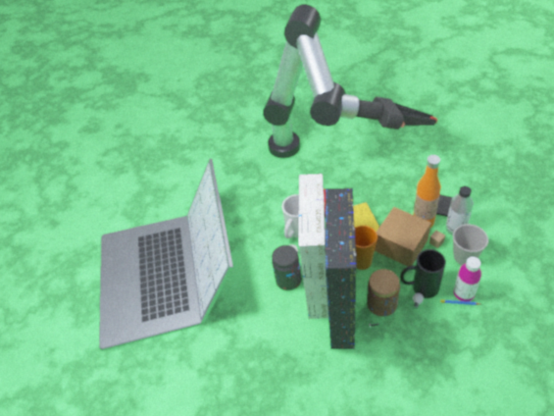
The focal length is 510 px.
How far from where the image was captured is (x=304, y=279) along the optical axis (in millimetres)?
1079

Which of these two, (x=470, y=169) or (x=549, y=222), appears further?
(x=470, y=169)

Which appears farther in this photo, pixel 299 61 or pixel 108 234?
pixel 108 234

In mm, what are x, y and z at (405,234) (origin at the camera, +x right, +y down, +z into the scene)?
(320, 65, 1248)

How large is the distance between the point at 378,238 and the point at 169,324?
541 millimetres

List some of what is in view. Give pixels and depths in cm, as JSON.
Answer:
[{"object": "mug", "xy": [424, 278], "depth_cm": 114.7}, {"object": "bottle", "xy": [468, 280], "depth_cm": 112.0}, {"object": "jar", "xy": [382, 292], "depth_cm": 111.7}, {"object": "cup", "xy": [365, 253], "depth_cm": 121.4}]

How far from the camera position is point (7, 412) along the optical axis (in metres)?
1.151

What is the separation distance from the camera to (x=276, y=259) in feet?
3.921

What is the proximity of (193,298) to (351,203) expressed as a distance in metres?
0.493

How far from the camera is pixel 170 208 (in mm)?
1491

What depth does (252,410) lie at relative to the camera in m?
1.083

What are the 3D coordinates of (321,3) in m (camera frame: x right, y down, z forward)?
(0.192, -0.883, 2.200)

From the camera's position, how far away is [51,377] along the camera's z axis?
1.192 meters

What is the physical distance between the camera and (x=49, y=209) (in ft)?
5.045

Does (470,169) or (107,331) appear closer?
(107,331)

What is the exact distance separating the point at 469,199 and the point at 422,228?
0.136m

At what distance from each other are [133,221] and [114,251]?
0.376 feet

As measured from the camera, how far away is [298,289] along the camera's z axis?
1264mm
